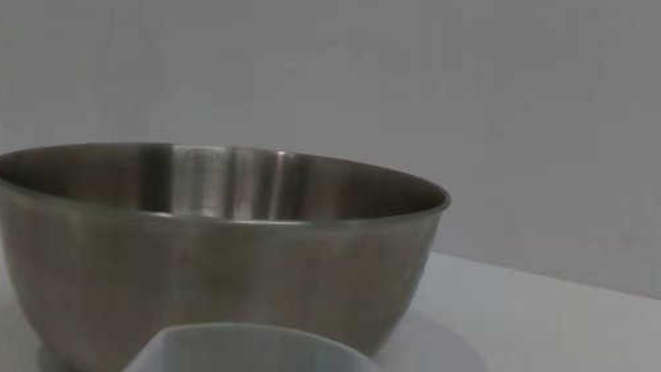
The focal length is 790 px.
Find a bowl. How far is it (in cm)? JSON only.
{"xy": [213, 252], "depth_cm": 32.3}
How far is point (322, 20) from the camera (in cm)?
69.2
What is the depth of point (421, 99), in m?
0.66
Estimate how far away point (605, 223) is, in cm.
60.0
